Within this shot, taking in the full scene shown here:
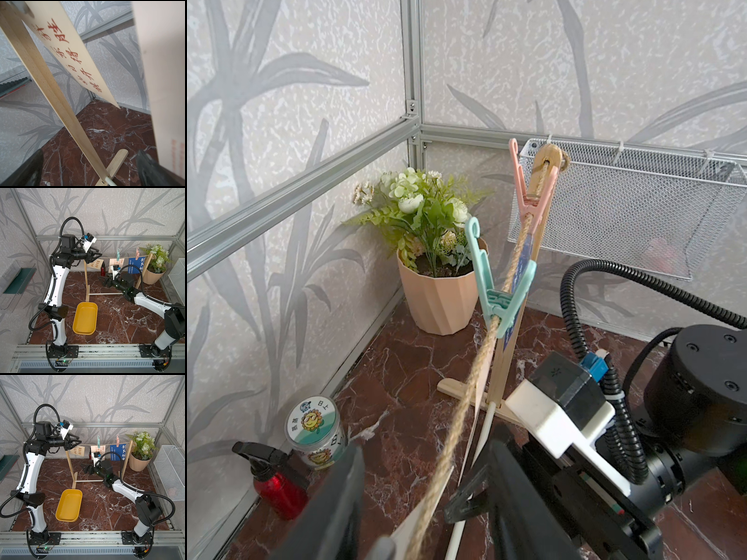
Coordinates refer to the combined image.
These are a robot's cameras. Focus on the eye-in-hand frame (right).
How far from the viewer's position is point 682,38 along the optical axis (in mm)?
546

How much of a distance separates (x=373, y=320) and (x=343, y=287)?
0.172 meters

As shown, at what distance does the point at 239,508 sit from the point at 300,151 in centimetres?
54.0

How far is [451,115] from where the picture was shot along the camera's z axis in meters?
0.705

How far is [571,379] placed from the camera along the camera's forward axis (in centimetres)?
18.4

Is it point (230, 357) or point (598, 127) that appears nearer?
point (230, 357)

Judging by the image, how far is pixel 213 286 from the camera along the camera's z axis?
360 millimetres

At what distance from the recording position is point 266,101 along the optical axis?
377 mm

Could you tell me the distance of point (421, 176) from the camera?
0.615 metres

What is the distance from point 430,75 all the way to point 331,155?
310 millimetres

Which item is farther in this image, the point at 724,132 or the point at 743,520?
the point at 724,132

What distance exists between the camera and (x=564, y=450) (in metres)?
0.181

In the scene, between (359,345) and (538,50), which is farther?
(359,345)

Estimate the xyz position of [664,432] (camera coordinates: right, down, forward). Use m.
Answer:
(0.136, 0.101, 0.242)

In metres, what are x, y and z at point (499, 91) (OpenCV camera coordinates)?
(0.063, -0.363, 0.658)

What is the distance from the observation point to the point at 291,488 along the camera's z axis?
1.380 ft

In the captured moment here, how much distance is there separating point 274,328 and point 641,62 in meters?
0.745
